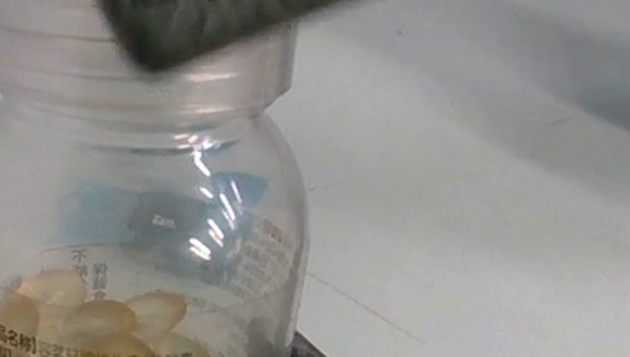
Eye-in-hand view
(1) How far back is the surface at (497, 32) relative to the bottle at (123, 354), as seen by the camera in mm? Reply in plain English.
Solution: 383 mm farther.
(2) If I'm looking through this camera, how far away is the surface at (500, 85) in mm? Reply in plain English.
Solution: The surface at (500, 85) sits about 457 mm away.
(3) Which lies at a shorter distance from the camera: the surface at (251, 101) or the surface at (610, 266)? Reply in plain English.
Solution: The surface at (251, 101) is closest.
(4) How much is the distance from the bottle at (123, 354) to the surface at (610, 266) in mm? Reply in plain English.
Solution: It's about 368 mm.
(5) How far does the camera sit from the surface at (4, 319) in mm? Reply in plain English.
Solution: Around 90 mm.
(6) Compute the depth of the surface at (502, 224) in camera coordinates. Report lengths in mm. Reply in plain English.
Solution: Around 416 mm.
